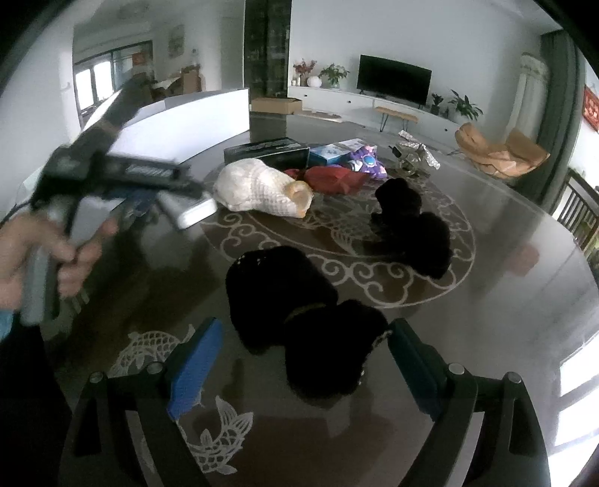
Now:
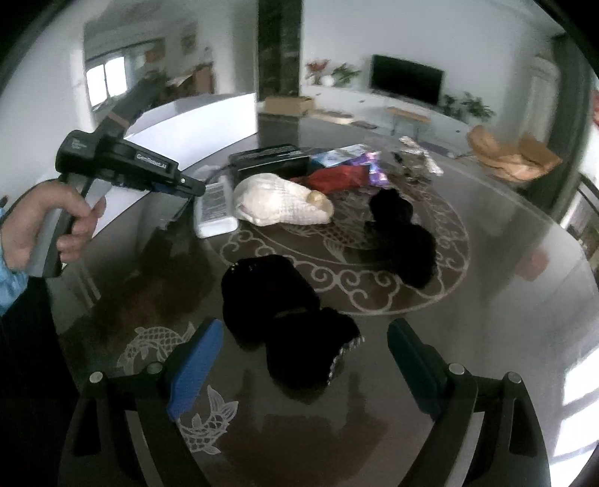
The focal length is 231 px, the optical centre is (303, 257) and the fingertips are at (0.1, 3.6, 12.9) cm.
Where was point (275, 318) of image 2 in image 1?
[290, 316]
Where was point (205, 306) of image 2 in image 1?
[204, 305]
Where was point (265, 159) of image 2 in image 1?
[263, 152]
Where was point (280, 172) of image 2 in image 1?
[278, 164]
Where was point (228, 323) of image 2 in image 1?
[236, 324]
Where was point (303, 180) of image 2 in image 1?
[301, 172]
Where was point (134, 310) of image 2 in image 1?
[127, 314]
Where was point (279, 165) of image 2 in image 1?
[277, 157]
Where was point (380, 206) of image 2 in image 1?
[387, 198]
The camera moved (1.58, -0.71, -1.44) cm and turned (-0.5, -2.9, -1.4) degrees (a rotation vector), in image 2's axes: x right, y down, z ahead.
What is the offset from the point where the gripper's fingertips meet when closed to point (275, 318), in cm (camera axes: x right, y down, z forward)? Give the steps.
In image 1: (290, 316)
Lens distortion: small
With the camera's turn undone = (290, 316) rotated by (0.5, 2.9, 1.4) degrees = (300, 314)
Parallax in x = 300 - 275 = 25 px
Pixels from centre = 300 - 303 = -3 px
Depth = (focal length * move right - pixels from centre * move ahead) / parallax = (231 * 1.58 - (-3) * (-1.44)) / 25 = (364.98 - 4.32) / 25 = 360.66 / 25 = 14.4 cm
Right of the camera = (x - centre x) * depth / focal length = (275 - 303) * 14.4 / 231 = -1.7 cm
Down from the camera = (y - centre y) * depth / focal length = (318 - 257) * 14.4 / 231 = 3.8 cm
Offset = (right, down, depth) - fingertips = (-1.7, 3.8, 14.4) - (0.1, 3.6, 12.9) = (-1.8, 0.2, 1.5) cm
Between the fingers? maybe
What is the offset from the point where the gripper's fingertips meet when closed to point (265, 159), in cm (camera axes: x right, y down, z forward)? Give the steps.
In image 1: (263, 152)
Lens distortion: small
With the camera's turn undone = (263, 152) rotated by (0.5, 2.9, 1.4) degrees = (277, 150)
Parallax in x = 277 - 265 = 12 px
Pixels from centre = 277 - 303 = -26 px
Depth = (focal length * move right - pixels from centre * move ahead) / parallax = (231 * 1.58 - (-26) * (-1.44)) / 12 = (364.98 - 37.44) / 12 = 327.54 / 12 = 27.3 cm
Right of the camera: about -4.8 cm
Down from the camera: about -12.4 cm
Offset = (right, down, depth) - fingertips = (-4.8, -12.4, 27.3) - (0.1, 3.6, 12.9) = (-4.9, -16.0, 14.4) cm
Between the fingers? no
